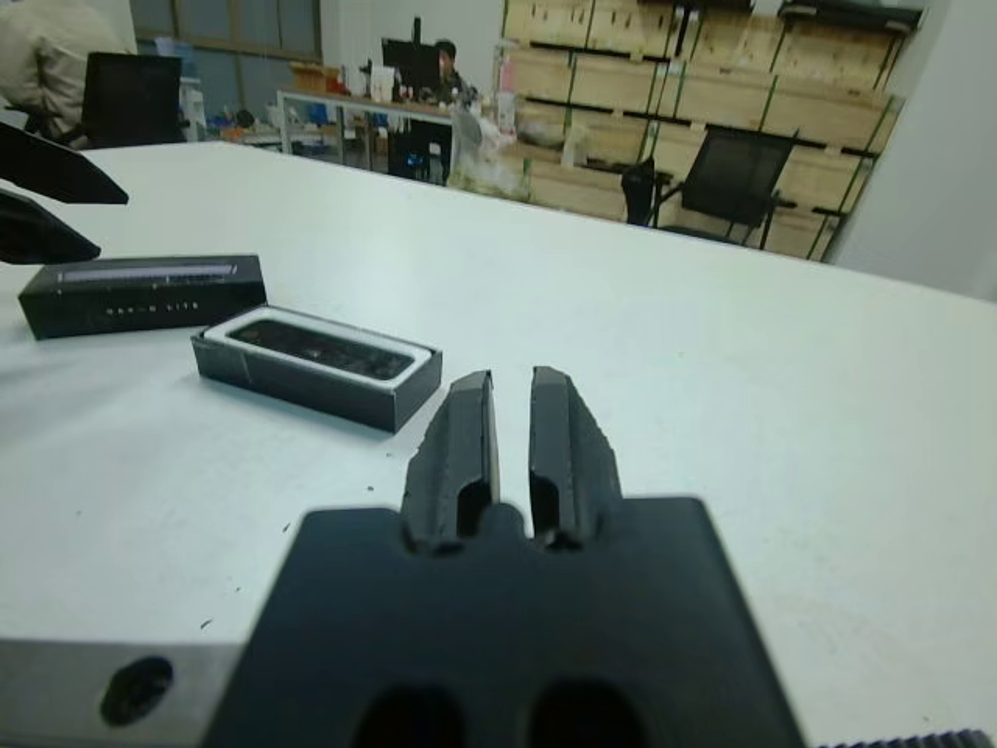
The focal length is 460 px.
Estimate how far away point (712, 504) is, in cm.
20.6
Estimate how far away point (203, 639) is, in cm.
12.9
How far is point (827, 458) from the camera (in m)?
0.252
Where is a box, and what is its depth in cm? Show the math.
Location: (351, 396)
Edge pixels: (203, 332), (430, 395)
Apparent span = √((430 - 203)² + (395 - 332)²) = 236 px
Actual span ≈ 11.4 cm
Distance = focal length · actual span / apparent span = 460 · 11.4 / 236 = 22.2 cm
